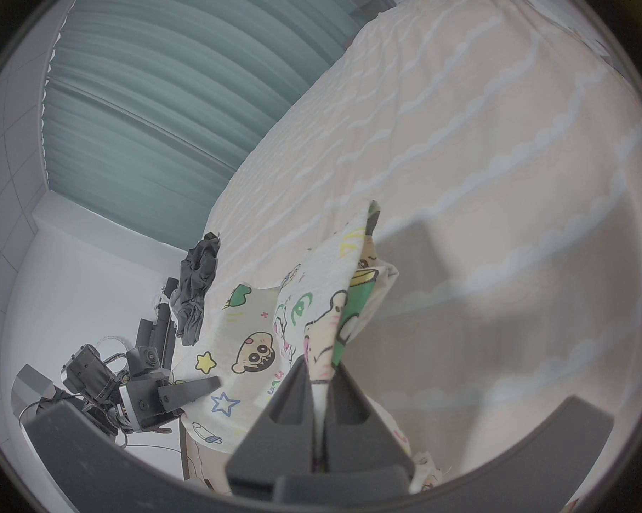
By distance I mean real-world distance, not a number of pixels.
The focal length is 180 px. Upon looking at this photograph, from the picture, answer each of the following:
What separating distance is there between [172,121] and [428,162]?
1.852 metres

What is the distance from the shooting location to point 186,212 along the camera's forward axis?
1.814m

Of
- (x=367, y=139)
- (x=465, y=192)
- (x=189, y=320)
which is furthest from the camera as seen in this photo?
(x=189, y=320)

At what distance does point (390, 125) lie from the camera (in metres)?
0.218

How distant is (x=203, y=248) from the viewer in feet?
2.253

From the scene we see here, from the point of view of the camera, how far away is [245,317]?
0.192 m

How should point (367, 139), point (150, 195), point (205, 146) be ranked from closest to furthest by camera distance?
point (367, 139) < point (205, 146) < point (150, 195)

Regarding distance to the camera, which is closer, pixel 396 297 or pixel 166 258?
pixel 396 297

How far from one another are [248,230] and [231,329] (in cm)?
36.4

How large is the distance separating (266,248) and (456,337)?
13.15 inches

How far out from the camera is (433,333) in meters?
0.120

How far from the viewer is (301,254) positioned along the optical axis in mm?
268

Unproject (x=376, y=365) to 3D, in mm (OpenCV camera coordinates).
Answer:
(48, 93, 140)

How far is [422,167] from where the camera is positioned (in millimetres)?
168

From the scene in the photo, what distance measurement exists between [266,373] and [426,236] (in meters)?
0.202

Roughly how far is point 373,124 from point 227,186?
129.0 centimetres

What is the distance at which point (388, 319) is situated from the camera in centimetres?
14.9

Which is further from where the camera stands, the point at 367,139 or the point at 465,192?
the point at 367,139

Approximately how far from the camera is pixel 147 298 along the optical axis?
1.855 m

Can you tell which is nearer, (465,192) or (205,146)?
(465,192)

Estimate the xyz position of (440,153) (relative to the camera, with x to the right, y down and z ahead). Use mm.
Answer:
(124, -106, 155)

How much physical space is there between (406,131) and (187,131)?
175.8cm

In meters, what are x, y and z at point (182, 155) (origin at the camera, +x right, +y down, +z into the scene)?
(-1.239, -0.921, 1.260)
